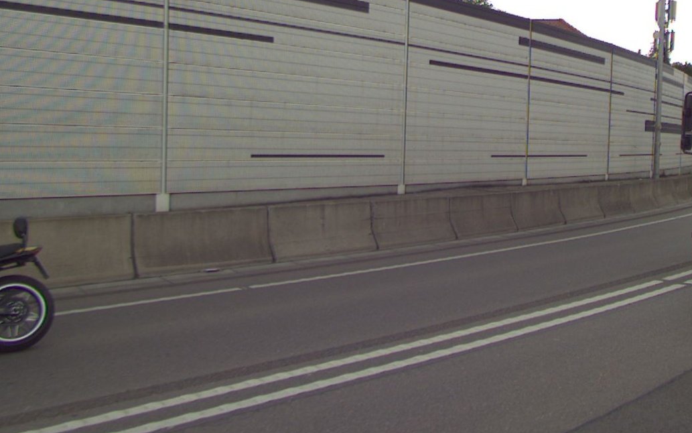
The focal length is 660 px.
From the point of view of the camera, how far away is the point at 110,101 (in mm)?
10380

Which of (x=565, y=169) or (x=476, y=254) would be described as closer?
(x=476, y=254)

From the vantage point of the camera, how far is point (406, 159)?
13867 millimetres

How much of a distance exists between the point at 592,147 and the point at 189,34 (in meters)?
13.0

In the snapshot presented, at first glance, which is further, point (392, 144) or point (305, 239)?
point (392, 144)

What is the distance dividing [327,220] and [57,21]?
191 inches

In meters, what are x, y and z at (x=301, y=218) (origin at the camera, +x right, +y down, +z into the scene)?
(-0.68, 0.02, 10.86)

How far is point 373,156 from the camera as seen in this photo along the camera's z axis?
1332 centimetres

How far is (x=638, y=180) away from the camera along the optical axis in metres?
18.5

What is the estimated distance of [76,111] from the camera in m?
10.1

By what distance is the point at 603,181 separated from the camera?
55.8 ft

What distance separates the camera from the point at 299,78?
39.8 feet

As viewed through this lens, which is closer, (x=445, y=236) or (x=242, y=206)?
(x=242, y=206)

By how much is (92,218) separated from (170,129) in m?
2.29

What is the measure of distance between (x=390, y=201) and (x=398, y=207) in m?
0.23

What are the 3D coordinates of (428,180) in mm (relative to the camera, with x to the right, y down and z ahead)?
(1804, -749, 14349)

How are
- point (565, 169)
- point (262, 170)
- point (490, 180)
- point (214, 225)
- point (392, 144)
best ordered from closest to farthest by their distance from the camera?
point (214, 225) < point (262, 170) < point (392, 144) < point (490, 180) < point (565, 169)

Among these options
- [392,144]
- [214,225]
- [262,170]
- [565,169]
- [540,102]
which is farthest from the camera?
[565,169]

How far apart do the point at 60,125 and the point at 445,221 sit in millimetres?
6708

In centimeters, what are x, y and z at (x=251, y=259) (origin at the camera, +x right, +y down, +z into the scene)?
(-136, 60, 1023)

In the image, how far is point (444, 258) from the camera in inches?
409

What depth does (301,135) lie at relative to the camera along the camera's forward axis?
40.4 feet

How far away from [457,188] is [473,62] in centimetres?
284
